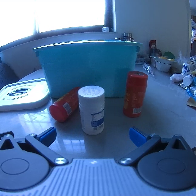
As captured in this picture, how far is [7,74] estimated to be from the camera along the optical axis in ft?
2.54

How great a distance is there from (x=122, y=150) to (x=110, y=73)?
0.20 meters

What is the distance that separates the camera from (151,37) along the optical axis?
2.531 feet

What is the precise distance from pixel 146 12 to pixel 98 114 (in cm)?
95.8

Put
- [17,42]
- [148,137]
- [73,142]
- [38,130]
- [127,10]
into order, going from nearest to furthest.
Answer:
[148,137], [73,142], [38,130], [127,10], [17,42]

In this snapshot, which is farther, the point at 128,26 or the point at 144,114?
the point at 128,26

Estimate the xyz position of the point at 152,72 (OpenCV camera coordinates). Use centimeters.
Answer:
(29.6, -14.1, 55.6)

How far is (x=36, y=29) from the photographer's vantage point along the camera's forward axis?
2.600 feet

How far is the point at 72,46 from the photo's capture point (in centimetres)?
25.0

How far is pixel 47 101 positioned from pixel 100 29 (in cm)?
85.1

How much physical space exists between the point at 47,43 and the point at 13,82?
1.553 feet

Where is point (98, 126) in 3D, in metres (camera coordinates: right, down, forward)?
(0.002, 0.054, 0.212)

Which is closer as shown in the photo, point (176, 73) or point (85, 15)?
point (176, 73)

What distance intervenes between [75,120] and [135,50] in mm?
236

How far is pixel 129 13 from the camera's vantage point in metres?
0.68

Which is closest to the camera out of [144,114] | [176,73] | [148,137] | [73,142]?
[148,137]

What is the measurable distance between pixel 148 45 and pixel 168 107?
0.72 metres

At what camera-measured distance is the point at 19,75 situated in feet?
2.95

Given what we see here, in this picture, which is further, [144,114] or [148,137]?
[144,114]

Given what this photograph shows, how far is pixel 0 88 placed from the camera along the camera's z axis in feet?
2.14

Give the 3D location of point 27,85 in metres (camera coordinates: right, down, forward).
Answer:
(-0.324, -0.060, 0.439)

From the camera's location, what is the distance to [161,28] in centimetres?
72.1

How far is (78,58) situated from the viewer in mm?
273
